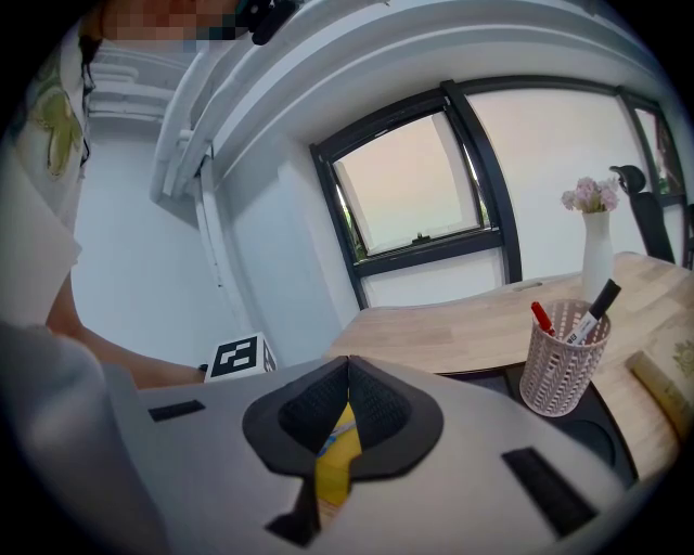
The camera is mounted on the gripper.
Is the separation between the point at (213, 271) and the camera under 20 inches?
No.
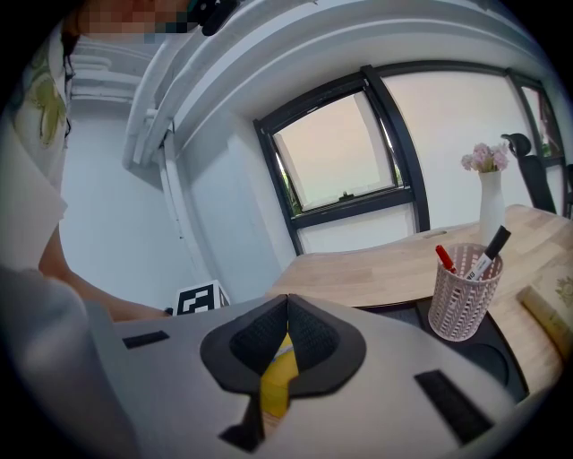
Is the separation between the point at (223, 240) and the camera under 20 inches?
No.
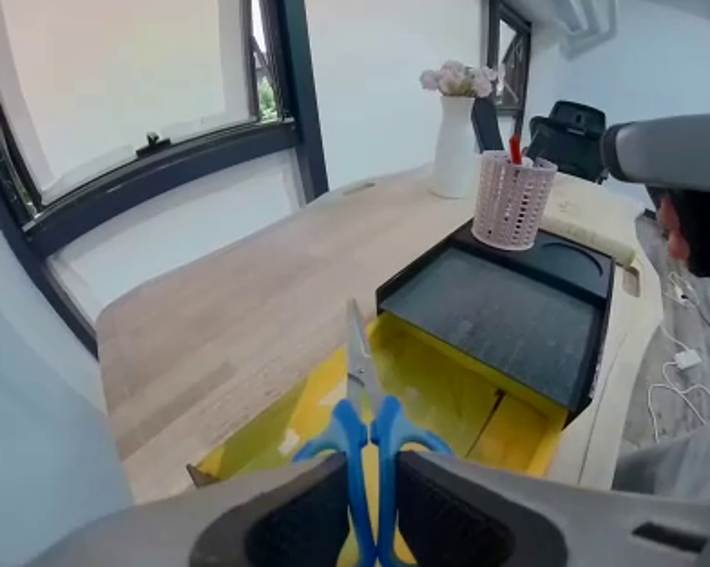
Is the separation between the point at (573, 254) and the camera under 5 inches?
No.
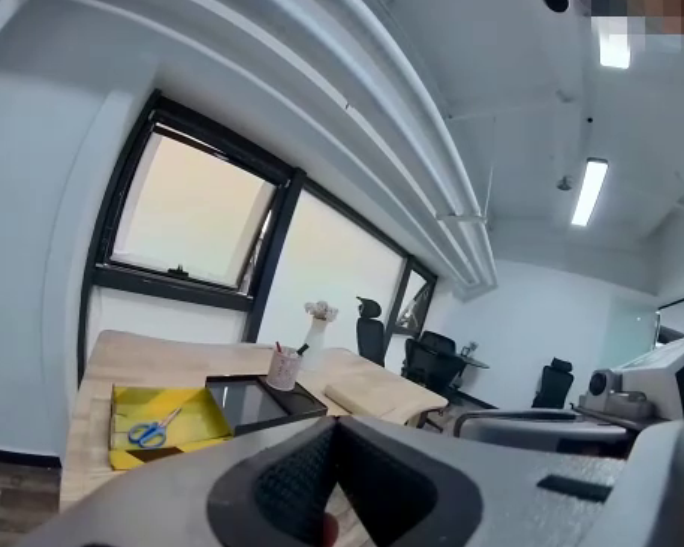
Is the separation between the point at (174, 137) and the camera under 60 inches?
Yes.
